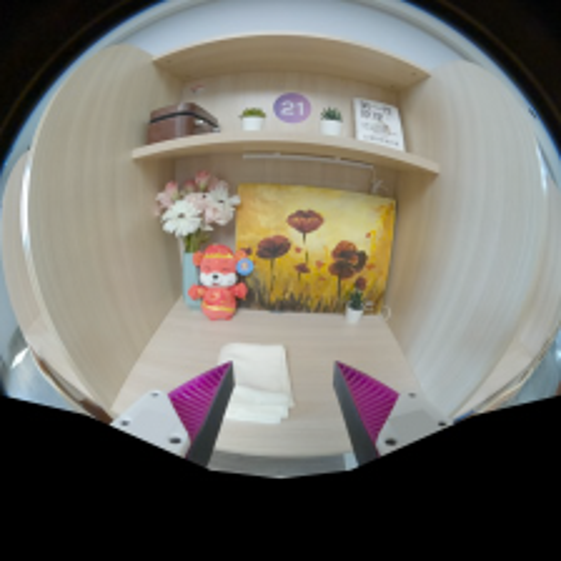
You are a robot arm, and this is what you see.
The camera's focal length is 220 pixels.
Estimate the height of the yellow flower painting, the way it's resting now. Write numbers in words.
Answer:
three hundred seventy-two millimetres
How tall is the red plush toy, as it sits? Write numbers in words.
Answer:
two hundred six millimetres
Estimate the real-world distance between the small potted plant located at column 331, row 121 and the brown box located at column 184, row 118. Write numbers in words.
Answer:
three hundred thirty-one millimetres
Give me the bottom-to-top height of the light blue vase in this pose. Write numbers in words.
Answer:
one hundred ninety-six millimetres
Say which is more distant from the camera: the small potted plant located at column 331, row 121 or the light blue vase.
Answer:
the light blue vase
